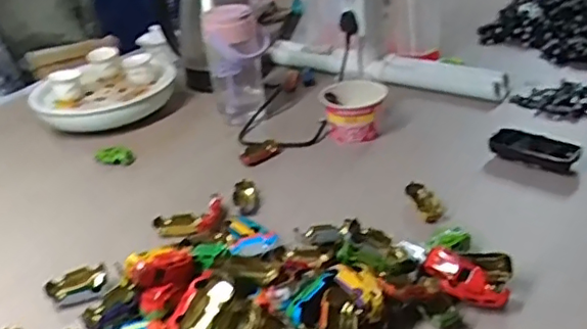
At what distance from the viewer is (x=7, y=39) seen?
2.469 meters

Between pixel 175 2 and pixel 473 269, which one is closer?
pixel 473 269

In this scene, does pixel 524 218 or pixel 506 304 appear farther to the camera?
pixel 524 218

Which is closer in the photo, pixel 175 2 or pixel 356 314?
pixel 356 314

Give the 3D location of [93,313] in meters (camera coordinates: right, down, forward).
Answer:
(-0.200, 0.149, 0.600)

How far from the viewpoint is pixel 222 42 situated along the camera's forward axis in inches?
35.33

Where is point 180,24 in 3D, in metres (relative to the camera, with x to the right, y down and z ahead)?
(-0.215, -0.267, 1.137)

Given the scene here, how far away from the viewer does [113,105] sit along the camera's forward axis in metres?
1.022

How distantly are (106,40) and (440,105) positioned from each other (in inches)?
64.70

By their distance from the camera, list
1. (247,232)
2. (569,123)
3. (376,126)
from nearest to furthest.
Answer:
1. (247,232)
2. (569,123)
3. (376,126)

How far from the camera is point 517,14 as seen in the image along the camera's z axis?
1.003 metres

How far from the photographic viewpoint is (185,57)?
1169 mm

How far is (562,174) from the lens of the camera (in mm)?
712

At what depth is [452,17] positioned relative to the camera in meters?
1.048

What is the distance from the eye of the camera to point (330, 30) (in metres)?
1.139

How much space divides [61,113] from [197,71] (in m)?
0.258

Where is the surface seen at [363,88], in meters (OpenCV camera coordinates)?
(0.104, -0.113, 0.886)

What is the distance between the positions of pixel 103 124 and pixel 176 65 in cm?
19.8

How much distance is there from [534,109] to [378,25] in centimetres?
33.0

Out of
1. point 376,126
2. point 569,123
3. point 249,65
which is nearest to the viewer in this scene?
point 569,123

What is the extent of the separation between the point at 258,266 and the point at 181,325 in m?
0.104

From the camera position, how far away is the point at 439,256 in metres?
0.580

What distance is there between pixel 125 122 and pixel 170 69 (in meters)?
0.132
